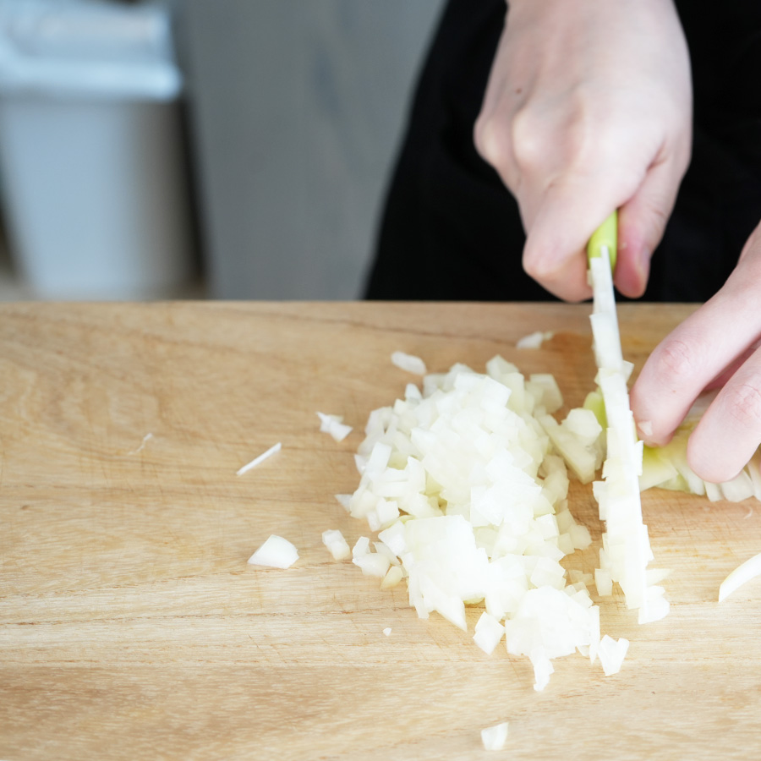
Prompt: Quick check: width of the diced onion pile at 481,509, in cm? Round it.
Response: About 10 cm.

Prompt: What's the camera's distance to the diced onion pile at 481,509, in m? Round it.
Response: About 0.53 m.

